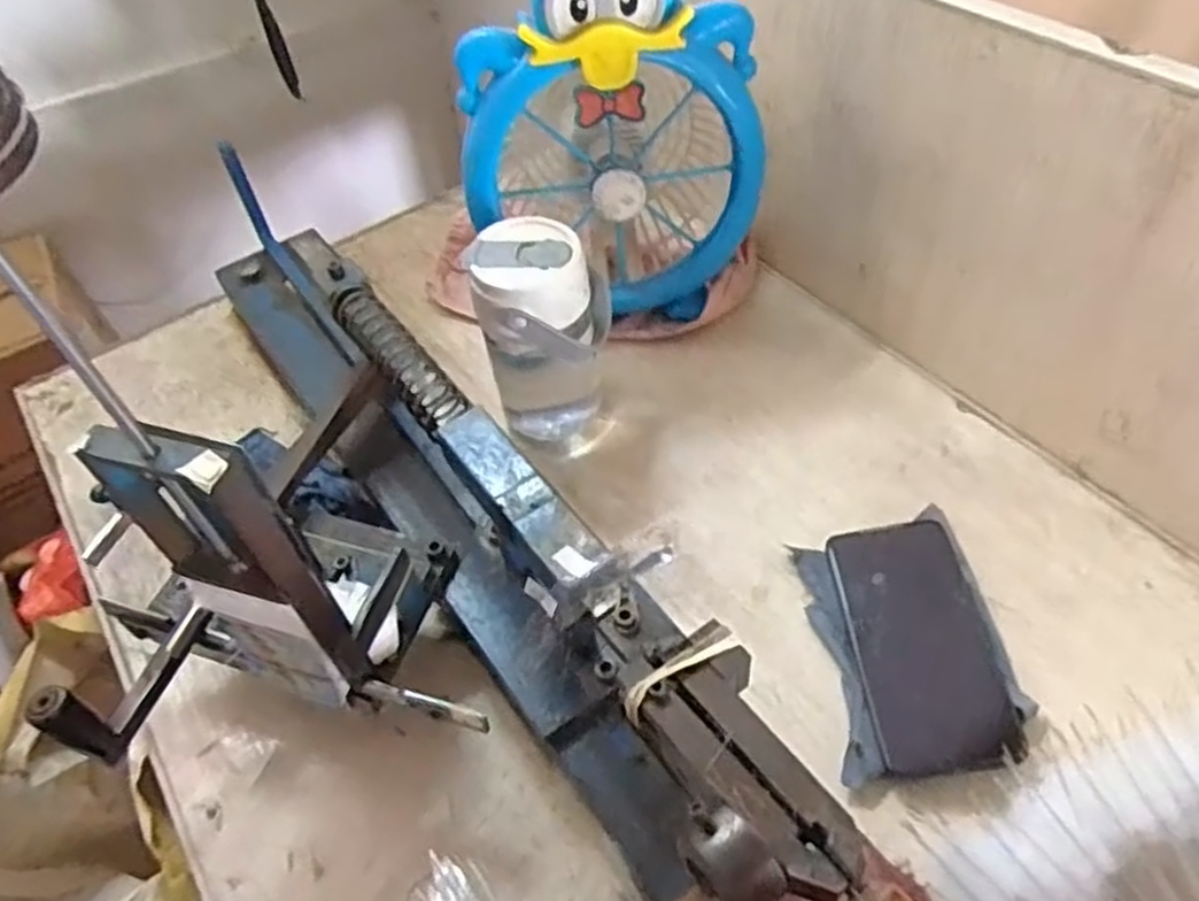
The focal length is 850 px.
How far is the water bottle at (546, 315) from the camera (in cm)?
62.3
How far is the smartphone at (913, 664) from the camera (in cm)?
51.9
